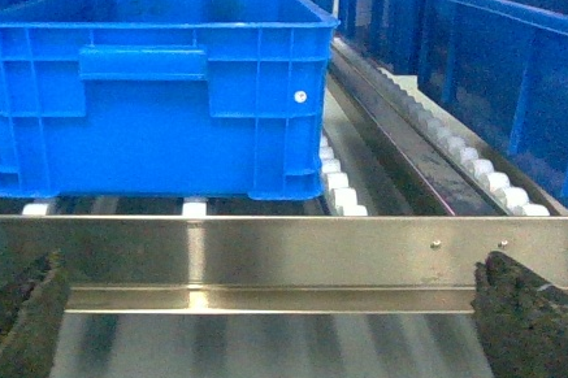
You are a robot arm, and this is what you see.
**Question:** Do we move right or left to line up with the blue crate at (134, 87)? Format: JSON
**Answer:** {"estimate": "left"}

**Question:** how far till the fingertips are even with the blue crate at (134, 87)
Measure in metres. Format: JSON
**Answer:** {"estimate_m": 0.334}

